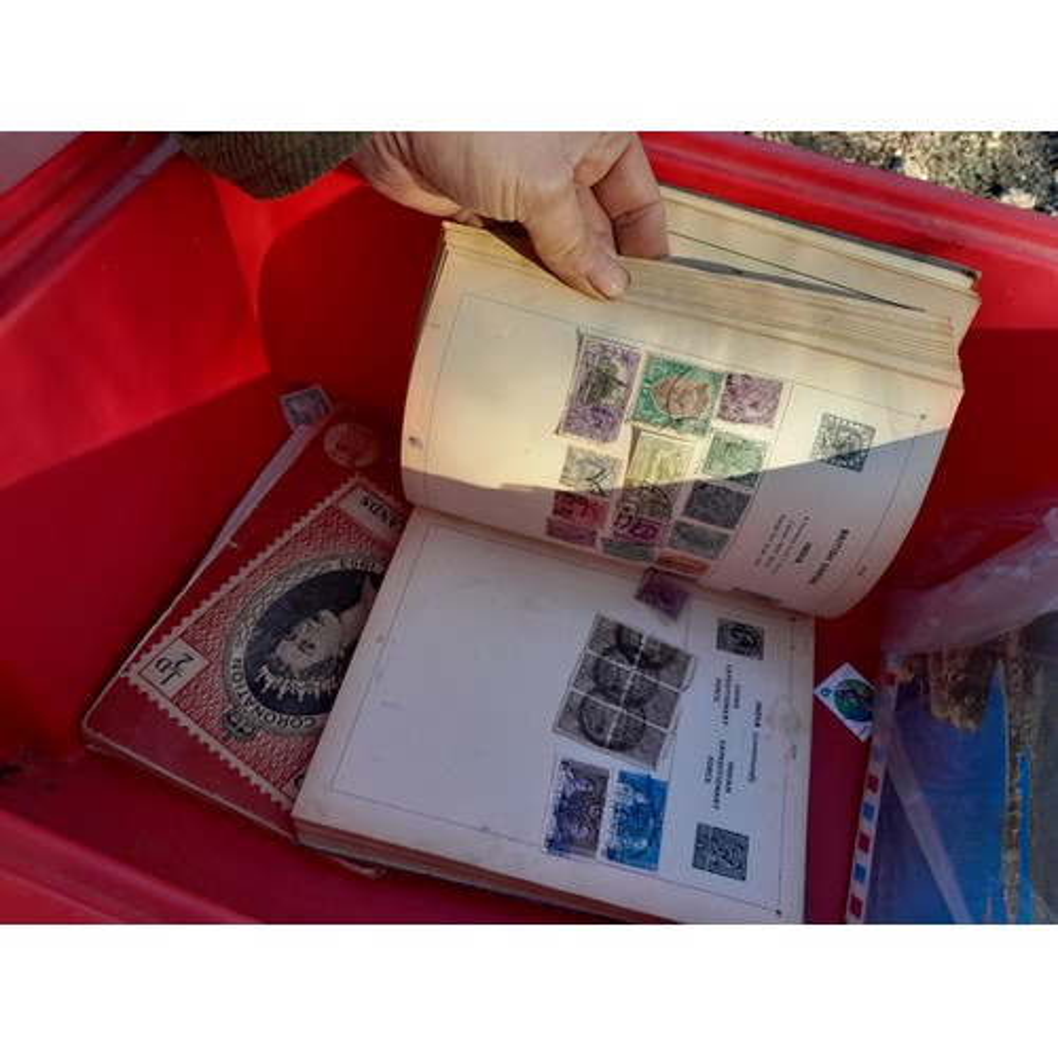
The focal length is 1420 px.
**What gripper opening do I need for the purple postage stamp at <599, 390>?
A. 1.4 inches
B. 1.0 inches
C. 1.9 inches**
B

**Figure out the length of the purple postage stamp at <599, 390>.
A. 3.6 inches
B. 1.6 inches**
B

**Where along the depth axis is the purple postage stamp at <599, 390>, counting from the camera?
A. 23.2 inches
B. 54.3 inches
C. 15.1 inches
D. 35.4 inches**
A

